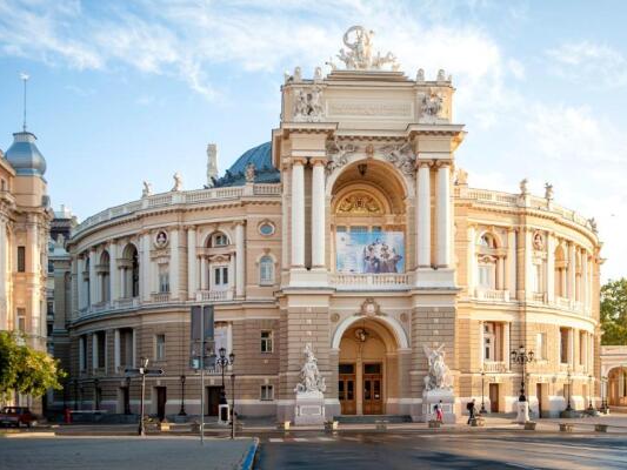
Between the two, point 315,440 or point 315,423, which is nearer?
point 315,440

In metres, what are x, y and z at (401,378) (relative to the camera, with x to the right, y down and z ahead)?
(5.90, 9.63, 72.39)

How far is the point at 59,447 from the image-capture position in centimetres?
4084

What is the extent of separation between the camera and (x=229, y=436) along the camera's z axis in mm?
55947

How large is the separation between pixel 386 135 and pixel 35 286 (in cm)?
2639

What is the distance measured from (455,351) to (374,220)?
12.1 metres

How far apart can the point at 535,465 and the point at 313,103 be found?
145 ft

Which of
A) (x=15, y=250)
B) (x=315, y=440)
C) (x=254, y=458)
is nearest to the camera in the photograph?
(x=254, y=458)

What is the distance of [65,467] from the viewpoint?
29.3 metres

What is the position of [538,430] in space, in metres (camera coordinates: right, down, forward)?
(13.11, 11.43, 63.02)

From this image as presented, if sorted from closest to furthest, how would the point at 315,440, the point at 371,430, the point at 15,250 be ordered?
the point at 315,440
the point at 371,430
the point at 15,250

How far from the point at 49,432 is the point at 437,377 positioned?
2484cm

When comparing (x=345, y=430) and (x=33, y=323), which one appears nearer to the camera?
(x=345, y=430)

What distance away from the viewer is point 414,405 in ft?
232

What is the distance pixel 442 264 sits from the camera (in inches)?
2831

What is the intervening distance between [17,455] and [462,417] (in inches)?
1849

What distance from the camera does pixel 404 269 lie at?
2914 inches

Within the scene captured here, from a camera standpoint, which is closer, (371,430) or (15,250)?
(371,430)

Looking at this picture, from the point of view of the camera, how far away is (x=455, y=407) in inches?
2899

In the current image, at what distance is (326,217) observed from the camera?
72935mm

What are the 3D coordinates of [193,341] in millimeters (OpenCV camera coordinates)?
(-3974, 3527, 36030)

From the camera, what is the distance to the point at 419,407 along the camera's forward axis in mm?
70557

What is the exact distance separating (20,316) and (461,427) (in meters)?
31.5
